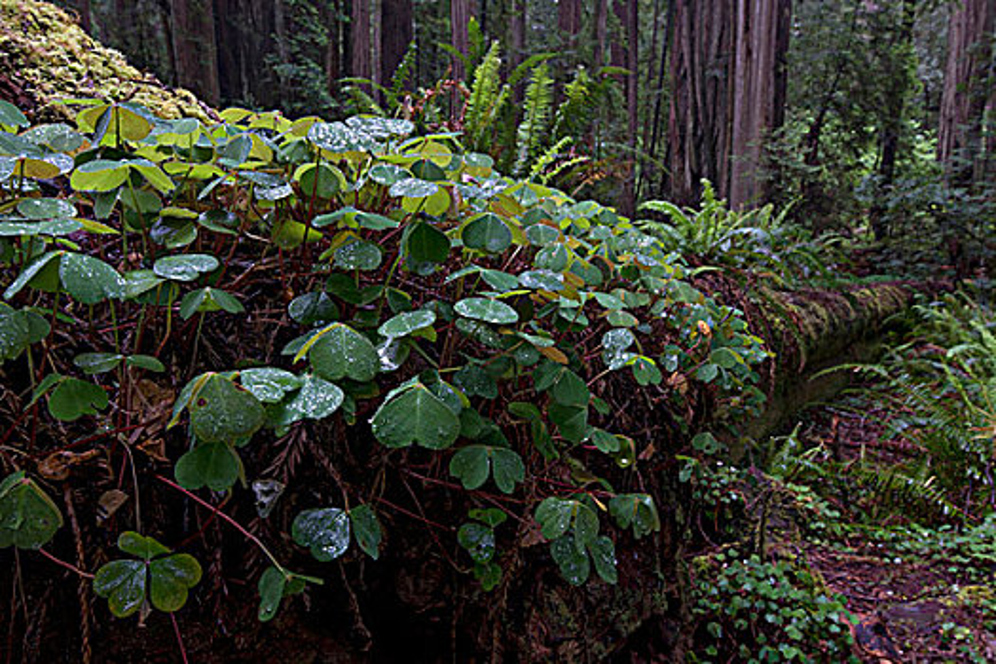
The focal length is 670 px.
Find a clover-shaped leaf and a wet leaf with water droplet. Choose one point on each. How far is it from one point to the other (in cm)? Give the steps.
Clover-shaped leaf: at (147, 577), depth ~ 36.8 cm
Wet leaf with water droplet: at (416, 420), depth ~ 38.4 cm
Offset in the image plane ~ 16.8 cm
Depth offset = 38.4 - 36.8 = 1.6 cm
Distance = sqrt(offset in the image plane**2 + depth offset**2) = sqrt(16.8**2 + 1.6**2) = 16.9 cm
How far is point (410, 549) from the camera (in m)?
0.477
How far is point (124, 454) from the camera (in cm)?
40.0
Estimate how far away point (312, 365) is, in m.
0.388
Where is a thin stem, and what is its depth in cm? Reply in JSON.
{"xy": [224, 518], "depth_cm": 40.2}
